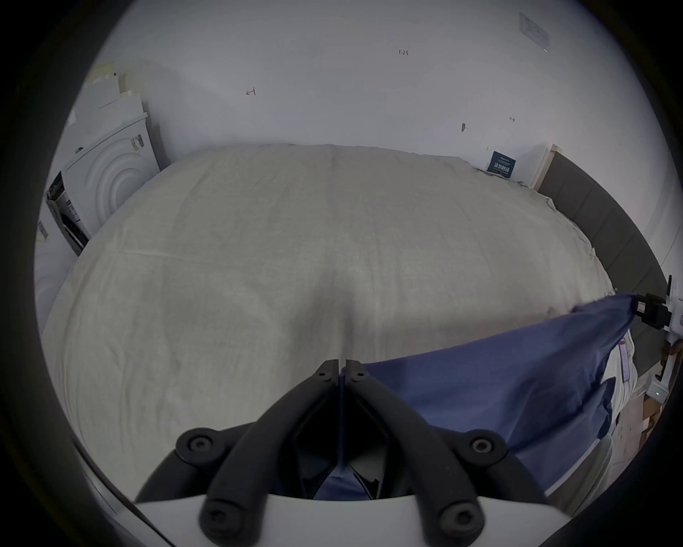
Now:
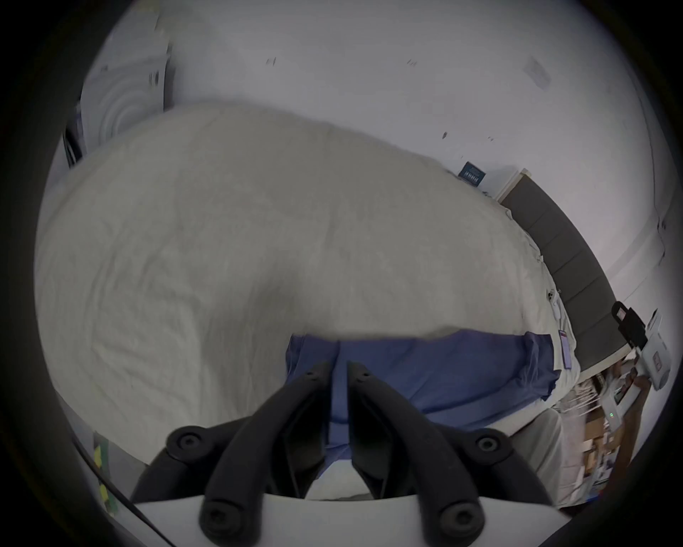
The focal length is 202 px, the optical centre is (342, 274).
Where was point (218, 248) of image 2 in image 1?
[217, 393]
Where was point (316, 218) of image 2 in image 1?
[326, 325]
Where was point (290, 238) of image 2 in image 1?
[296, 368]
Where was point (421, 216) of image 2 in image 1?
[465, 263]
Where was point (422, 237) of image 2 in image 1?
[470, 301]
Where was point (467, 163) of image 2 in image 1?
[495, 154]
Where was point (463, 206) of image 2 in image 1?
[507, 218]
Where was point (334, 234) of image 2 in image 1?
[353, 346]
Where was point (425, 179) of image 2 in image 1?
[458, 194]
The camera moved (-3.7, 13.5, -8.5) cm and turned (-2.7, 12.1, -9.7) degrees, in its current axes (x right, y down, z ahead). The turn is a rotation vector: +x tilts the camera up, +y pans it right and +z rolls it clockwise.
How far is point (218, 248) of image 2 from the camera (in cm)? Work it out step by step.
Same point in image 1: (217, 393)
Lens distortion: too large to triangulate
Depth by eye ≈ 23.2 cm
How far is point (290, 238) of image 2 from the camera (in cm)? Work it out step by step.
Same point in image 1: (296, 368)
Lens distortion: too large to triangulate
Depth by eye ≈ 28.1 cm
